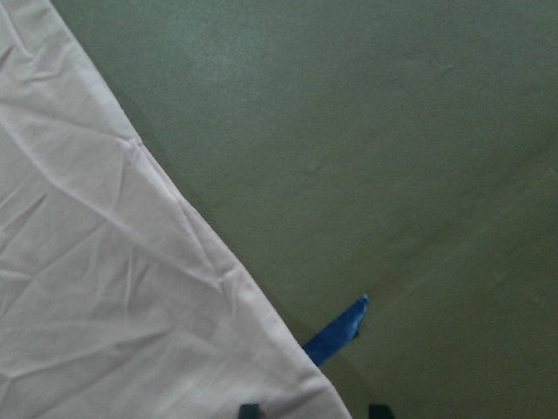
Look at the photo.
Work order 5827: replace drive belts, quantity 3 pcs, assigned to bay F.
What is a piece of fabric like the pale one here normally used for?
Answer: Fabric like this is normally used for covering, wrapping or wiping things.
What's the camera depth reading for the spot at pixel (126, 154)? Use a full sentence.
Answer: The spot at pixel (126, 154) is at a depth of 17.7 cm.
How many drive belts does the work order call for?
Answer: The work order calls for 3 pcs.
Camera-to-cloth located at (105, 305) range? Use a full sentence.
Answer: The camera is separated from the cloth located at (105, 305) by 16.8 cm.
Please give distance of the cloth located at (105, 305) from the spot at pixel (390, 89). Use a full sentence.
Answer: A string stretched from the cloth located at (105, 305) to the spot at pixel (390, 89) would measure 15.2 cm.
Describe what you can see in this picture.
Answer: A wrinkled, pale piece of fabric lies across a dull green surface, with a small strip of blue sticking out from beneath its edge.
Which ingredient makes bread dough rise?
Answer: Yeast
